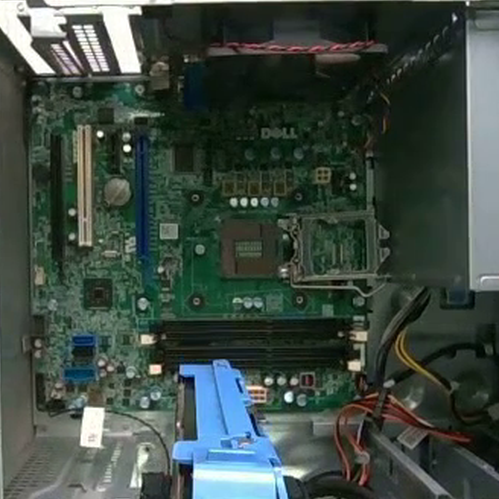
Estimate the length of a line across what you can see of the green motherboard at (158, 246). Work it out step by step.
True size: about 24.4 cm
Endpoints: (34, 246), (379, 246)
Apparent size = 379 - 34 = 345 px
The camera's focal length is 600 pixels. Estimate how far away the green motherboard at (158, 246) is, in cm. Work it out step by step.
Distance from the camera = focal length * true size / apparent size = 600 * 24.4 / 345 = 42.4 cm
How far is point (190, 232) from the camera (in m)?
0.438
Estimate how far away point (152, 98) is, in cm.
43.7
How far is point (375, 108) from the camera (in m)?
0.434
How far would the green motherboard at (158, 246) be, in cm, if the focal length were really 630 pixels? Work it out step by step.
Distance from the camera = focal length * true size / apparent size = 630 * 24.4 / 345 = 44.6 cm
